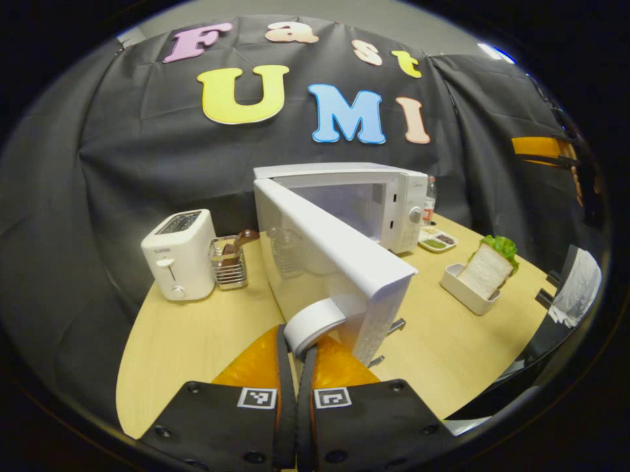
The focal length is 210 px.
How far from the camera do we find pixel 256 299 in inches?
17.58

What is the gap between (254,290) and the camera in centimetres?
47.5

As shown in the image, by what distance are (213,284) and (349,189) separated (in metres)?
0.52

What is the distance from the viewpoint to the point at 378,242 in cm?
60.3

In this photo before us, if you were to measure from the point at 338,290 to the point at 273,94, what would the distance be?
811 mm

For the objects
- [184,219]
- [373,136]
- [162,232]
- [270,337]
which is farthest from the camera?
[373,136]

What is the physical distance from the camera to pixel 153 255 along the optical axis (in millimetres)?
339

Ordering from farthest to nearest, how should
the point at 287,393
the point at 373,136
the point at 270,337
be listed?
the point at 373,136 → the point at 270,337 → the point at 287,393

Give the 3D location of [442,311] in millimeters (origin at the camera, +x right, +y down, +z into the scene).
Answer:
(293, 187, 382)

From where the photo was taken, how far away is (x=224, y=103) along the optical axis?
549 millimetres

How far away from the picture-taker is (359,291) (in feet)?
0.33

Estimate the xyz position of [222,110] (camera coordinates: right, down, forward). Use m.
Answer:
(-0.304, -0.503, 0.555)

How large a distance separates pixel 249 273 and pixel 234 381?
0.50 m

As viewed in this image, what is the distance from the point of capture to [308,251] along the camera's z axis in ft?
0.52

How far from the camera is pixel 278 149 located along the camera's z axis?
0.69 metres

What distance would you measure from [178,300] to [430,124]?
4.483 feet

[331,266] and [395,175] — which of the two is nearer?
[331,266]

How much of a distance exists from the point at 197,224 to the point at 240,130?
1.371 feet

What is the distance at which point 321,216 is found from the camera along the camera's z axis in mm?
179

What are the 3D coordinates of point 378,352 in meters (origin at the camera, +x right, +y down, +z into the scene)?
(0.117, 0.226, 0.300)

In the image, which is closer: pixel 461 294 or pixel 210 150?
pixel 461 294

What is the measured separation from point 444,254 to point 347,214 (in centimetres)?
37.3

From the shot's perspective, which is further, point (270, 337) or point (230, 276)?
point (230, 276)
